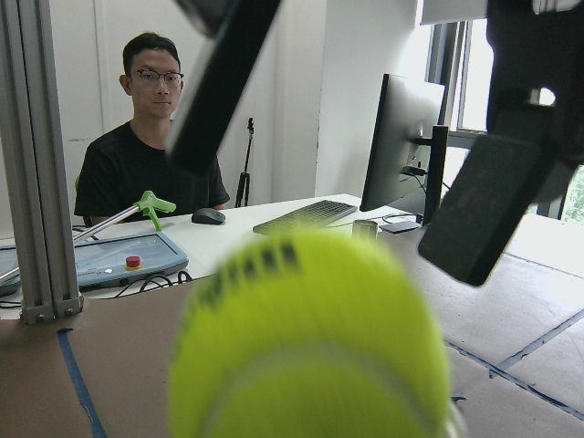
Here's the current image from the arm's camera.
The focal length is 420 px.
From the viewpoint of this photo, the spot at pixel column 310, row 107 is 95.5 inches away.
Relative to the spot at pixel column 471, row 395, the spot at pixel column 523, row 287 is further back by 10.7 inches.
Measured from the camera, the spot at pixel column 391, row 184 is 43.4 inches away.
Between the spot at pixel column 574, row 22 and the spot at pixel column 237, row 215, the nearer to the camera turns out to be the spot at pixel column 574, row 22.
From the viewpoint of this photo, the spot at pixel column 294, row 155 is 101.7 inches away.
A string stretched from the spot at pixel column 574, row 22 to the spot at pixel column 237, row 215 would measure 50.6 inches.
